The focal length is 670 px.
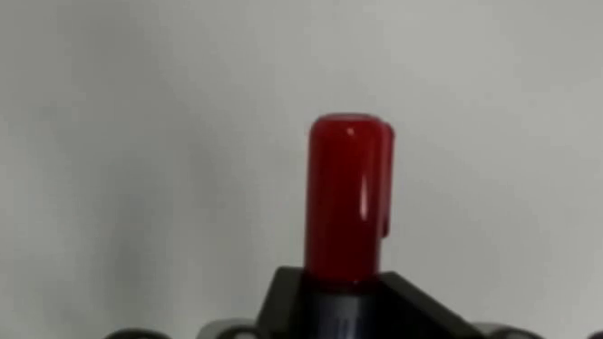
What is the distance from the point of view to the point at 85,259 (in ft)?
0.705

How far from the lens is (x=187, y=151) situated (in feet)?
0.694

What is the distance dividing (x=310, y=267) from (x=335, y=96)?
0.077 m

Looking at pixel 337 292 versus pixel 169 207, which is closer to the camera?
pixel 337 292

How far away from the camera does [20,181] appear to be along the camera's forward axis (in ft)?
0.688

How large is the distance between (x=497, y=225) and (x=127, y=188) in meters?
0.120

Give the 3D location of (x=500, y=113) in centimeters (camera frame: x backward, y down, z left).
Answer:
(-21.6, -1.6, -6.0)

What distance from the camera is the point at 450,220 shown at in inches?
8.67

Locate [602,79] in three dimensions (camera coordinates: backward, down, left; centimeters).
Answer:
(-21.6, -2.6, -8.9)

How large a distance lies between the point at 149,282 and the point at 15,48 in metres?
0.086

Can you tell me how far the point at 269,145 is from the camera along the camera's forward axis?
8.38 inches

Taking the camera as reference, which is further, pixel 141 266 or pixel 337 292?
pixel 141 266

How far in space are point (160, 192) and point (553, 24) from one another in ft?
0.424

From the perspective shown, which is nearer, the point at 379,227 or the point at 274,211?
the point at 379,227

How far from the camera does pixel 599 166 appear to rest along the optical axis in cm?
22.0

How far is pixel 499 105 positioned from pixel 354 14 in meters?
0.052

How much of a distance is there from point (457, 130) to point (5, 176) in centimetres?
14.5

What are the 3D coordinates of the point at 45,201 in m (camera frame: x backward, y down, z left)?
(-0.211, 0.010, 0.084)

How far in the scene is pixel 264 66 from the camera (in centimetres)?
20.9

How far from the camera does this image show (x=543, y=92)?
0.708 ft

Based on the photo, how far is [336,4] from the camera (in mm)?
208
